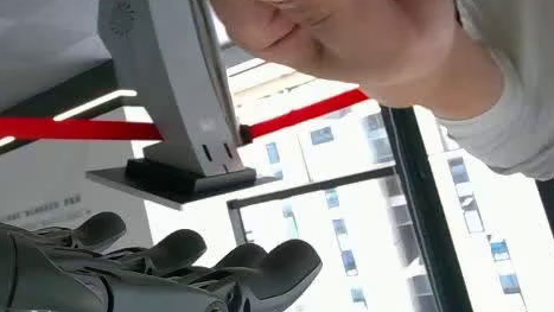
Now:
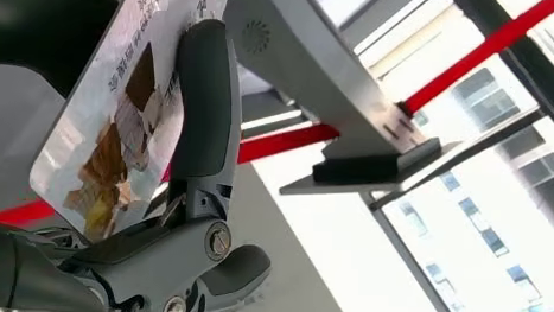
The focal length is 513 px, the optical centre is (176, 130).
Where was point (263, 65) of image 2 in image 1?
[120, 49]
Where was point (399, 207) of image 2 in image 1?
[254, 212]
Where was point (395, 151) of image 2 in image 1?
[201, 172]
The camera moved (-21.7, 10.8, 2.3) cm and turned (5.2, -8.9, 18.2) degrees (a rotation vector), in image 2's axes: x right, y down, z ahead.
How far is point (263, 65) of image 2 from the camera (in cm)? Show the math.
Same point in image 1: (120, 49)
Lens distortion: small
With the camera's turn undone = (120, 49) rotated by (-5.2, 8.9, -18.2) degrees = (184, 105)
Disparity in x = 184 - 263 = -79 px
Pixels from centre = 184 - 176 = 8 px
Depth = (focal length * move right - pixels from centre * move ahead) / disparity = (513 * (-21.7) - 8 * 2.3) / (-79) = (-11132.1 - 18.4) / (-79) = -11150.5 / (-79) = 141.1 cm
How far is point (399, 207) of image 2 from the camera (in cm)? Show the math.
Same point in image 1: (254, 212)
Lens distortion: small
With the camera's turn undone = (254, 212) rotated by (-5.2, 8.9, -18.2) degrees = (370, 221)
Disparity in x = 370 - 399 = -29 px
Pixels from centre = 370 - 176 = 194 px
Depth = (focal length * move right - pixels from centre * move ahead) / disparity = (513 * (-21.7) - 194 * 2.3) / (-29) = (-11132.1 - 446.2) / (-29) = -11578.3 / (-29) = 399.3 cm
